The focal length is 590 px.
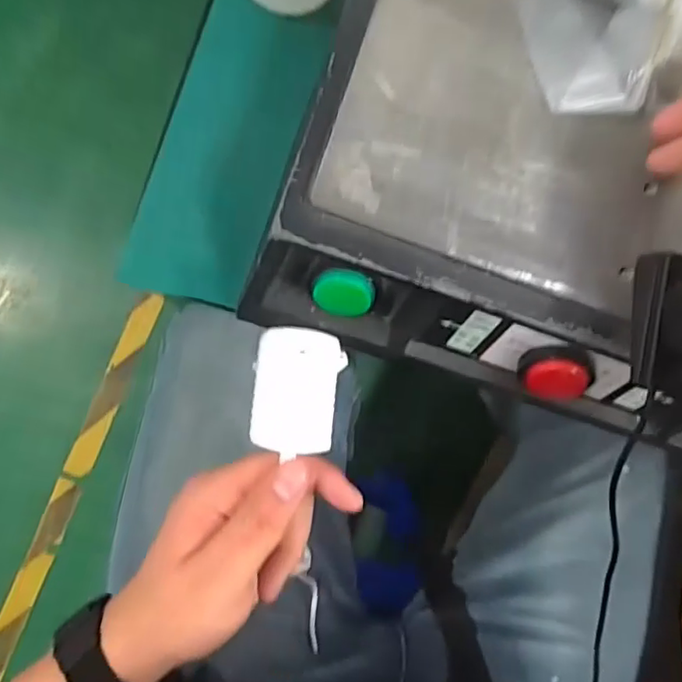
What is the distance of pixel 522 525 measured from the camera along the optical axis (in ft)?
1.798

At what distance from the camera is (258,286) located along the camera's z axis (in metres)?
0.352

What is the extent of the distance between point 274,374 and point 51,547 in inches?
34.54

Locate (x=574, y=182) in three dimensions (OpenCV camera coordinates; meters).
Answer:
(0.129, -0.087, 0.318)

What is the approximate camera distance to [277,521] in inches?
11.16

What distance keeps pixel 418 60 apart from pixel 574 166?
0.338 feet

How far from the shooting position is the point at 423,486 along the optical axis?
957 millimetres

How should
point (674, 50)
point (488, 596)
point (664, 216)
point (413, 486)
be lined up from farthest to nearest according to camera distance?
point (413, 486) > point (488, 596) > point (664, 216) > point (674, 50)

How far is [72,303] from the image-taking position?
1238 millimetres

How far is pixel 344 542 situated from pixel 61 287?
3.212 ft

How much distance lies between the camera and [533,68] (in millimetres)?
310

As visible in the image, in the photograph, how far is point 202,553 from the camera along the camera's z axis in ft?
0.919

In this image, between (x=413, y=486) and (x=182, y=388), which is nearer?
(x=182, y=388)

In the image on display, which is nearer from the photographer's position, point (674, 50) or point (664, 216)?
point (674, 50)

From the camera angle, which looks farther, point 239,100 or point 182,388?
point 182,388

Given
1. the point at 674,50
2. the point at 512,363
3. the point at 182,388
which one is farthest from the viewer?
the point at 182,388

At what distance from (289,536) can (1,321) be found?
41.55 inches

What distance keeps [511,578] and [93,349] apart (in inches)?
41.54

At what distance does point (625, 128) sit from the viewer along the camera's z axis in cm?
31.5

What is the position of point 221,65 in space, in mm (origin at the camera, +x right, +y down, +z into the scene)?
(-76, -175, 367)

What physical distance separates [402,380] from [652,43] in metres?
0.716

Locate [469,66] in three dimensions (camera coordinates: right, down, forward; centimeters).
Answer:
(6.8, -14.6, 30.4)

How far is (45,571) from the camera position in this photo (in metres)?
0.983
